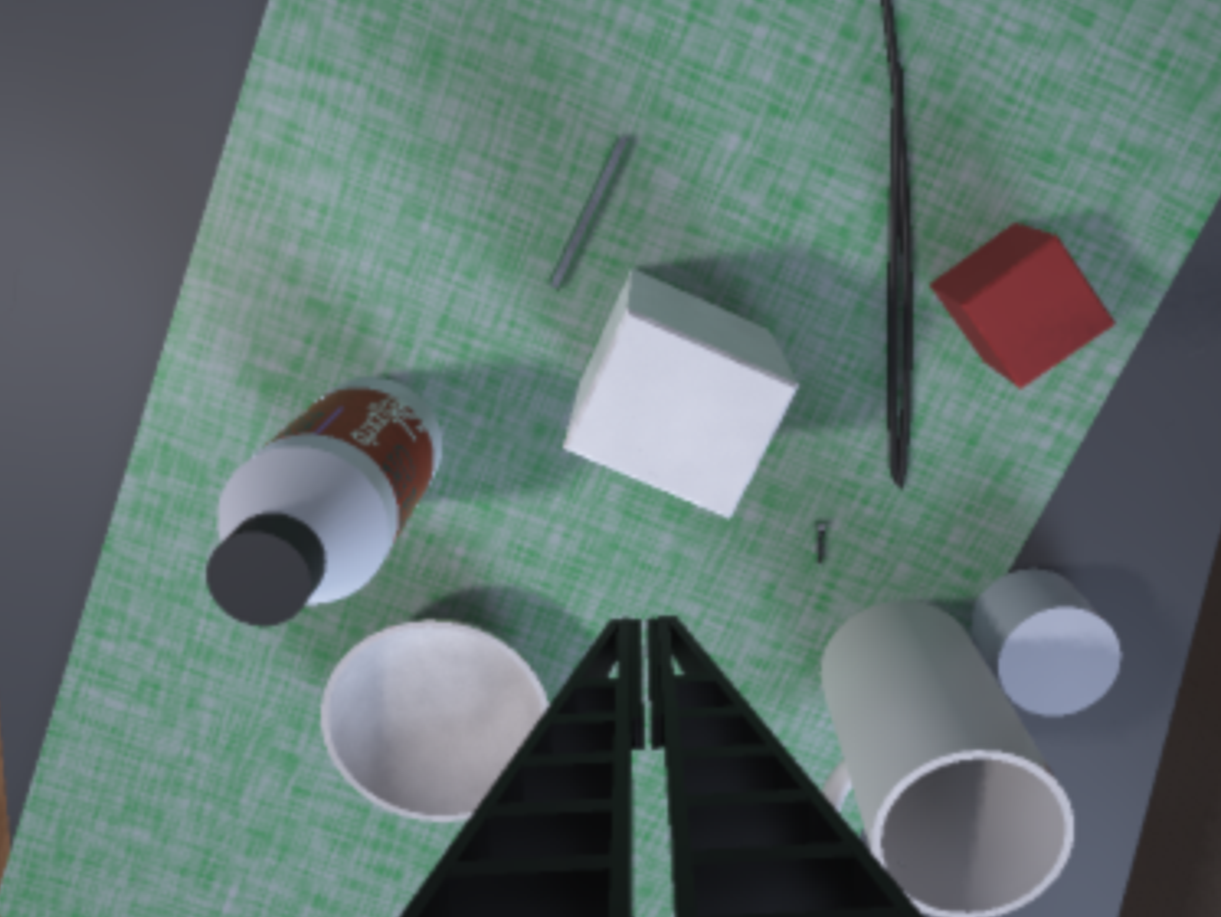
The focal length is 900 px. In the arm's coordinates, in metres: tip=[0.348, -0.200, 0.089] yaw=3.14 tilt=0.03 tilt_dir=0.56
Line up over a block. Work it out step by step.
Block: at (679, 394)
Going straight down, the gripper lands at: (646, 429)
Offset right in the image ≈ 0.011 m
Offset up in the image ≈ 0.011 m
Image right, in the arm's axes = (cos(yaw), sin(yaw)) = (cos(3.14), sin(3.14)) = (-1.000, 0.002)
Image up, in the arm's axes = (-sin(yaw), cos(yaw)) = (-0.002, -1.000)
Move = offset right * image right + offset up * image up = 0.011 * (-1.000, 0.002) + 0.011 * (-0.002, -1.000) = (-0.011, -0.011) m
New position = tip + move = (0.348, -0.200) + (-0.011, -0.011) = (0.337, -0.211) m
Length of the move = sqrt((-0.011)^2 + (-0.011)^2) = 0.016 m
Lined up already (within 0.02 m)? 0.016 < 0.02, so yes
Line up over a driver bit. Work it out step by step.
Driver bit: at (590, 211)
Going straight down, the gripper lands at: (646, 429)
Offset right in the image ≈ -0.018 m
Offset up in the image ≈ 0.062 m
Image right, in the arm's axes = (cos(yaw), sin(yaw)) = (cos(3.14), sin(3.14)) = (-1.000, 0.002)
Image up, in the arm's axes = (-sin(yaw), cos(yaw)) = (-0.002, -1.000)
Move = offset right * image right + offset up * image up = -0.018 * (-1.000, 0.002) + 0.062 * (-0.002, -1.000) = (0.018, -0.062) m
New position = tip + move = (0.348, -0.200) + (0.018, -0.062) = (0.366, -0.262) m
Length of the move = sqrt(0.018^2 + (-0.062)^2) = 0.065 m
Lined up already (within 0.02 m)? 0.065 >= 0.02, so no
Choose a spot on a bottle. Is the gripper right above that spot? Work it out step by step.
Bottle: at (322, 502)
Going straight down, the gripper lands at: (646, 429)
Offset right in the image ≈ -0.100 m
Offset up in the image ≈ -0.015 m
Image right, in the arm's axes = (cos(yaw), sin(yaw)) = (cos(3.14), sin(3.14)) = (-1.000, 0.002)
Image up, in the arm's axes = (-sin(yaw), cos(yaw)) = (-0.002, -1.000)
Move = offset right * image right + offset up * image up = -0.100 * (-1.000, 0.002) + (-0.015) * (-0.002, -1.000) = (0.100, 0.015) m
New position = tip + move = (0.348, -0.200) + (0.100, 0.015) = (0.448, -0.185) m
Length of the move = sqrt(0.100^2 + 0.015^2) = 0.101 m
Lined up (within 0.02 m)? 0.101 >= 0.02, so no
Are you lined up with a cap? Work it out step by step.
Cap: at (1045, 643)
Going straight down, the gripper lands at: (646, 429)
Offset right in the image ≈ 0.153 m
Offset up in the image ≈ -0.112 m
Image right, in the arm's axes = (cos(yaw), sin(yaw)) = (cos(3.14), sin(3.14)) = (-1.000, 0.002)
Image up, in the arm's axes = (-sin(yaw), cos(yaw)) = (-0.002, -1.000)
Move = offset right * image right + offset up * image up = 0.153 * (-1.000, 0.002) + (-0.112) * (-0.002, -1.000) = (-0.153, 0.112) m
New position = tip + move = (0.348, -0.200) + (-0.153, 0.112) = (0.195, -0.088) m
Length of the move = sqrt((-0.153)^2 + 0.112^2) = 0.190 m
Lined up (within 0.02 m)? 0.190 >= 0.02, so no
